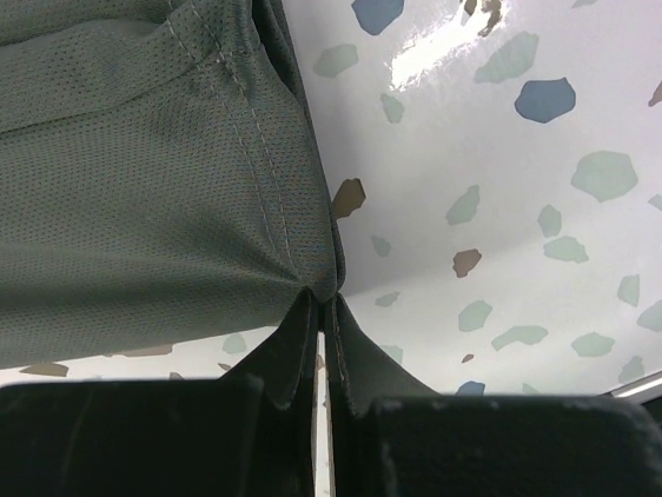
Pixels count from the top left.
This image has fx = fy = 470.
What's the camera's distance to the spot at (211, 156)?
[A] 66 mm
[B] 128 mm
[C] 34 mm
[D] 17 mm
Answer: B
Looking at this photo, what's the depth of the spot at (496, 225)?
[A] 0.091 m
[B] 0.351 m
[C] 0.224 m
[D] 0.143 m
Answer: D
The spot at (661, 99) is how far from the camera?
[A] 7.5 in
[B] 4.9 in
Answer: B
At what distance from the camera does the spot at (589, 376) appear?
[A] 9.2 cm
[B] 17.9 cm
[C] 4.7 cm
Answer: B
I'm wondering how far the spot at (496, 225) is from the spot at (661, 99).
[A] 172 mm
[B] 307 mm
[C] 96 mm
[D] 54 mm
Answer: D
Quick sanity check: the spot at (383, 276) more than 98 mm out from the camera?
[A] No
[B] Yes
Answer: B
